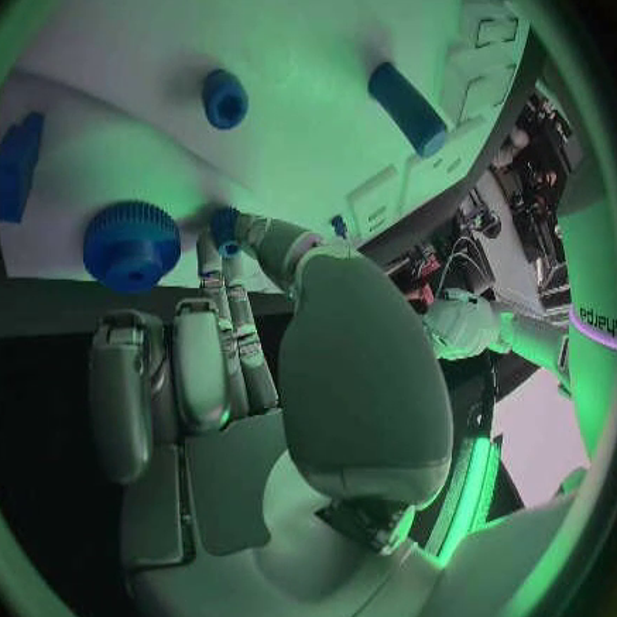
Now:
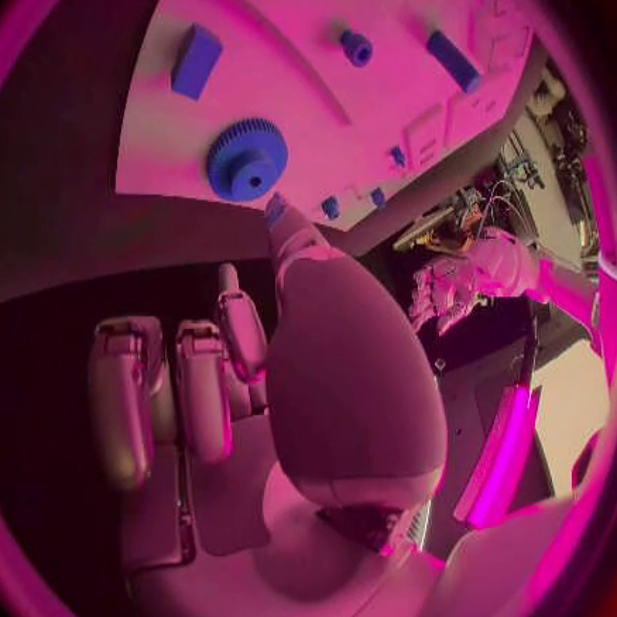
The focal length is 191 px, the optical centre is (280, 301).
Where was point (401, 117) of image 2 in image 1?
[342, 184]
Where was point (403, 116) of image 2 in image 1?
[344, 182]
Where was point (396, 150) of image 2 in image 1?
[336, 220]
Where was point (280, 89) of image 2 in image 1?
[151, 161]
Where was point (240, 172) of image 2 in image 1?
[112, 270]
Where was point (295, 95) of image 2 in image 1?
[175, 166]
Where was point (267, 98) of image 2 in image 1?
[136, 174]
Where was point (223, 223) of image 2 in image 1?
[132, 298]
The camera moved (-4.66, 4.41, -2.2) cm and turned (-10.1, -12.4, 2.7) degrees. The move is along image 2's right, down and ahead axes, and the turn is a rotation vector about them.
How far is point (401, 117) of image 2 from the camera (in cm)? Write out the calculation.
Same point in image 1: (342, 184)
Lens distortion: too large to triangulate
Depth by eye ≈ 13.4 cm
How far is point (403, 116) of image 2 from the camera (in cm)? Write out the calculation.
Same point in image 1: (344, 182)
Lens distortion: too large to triangulate
Depth by eye ≈ 13.2 cm
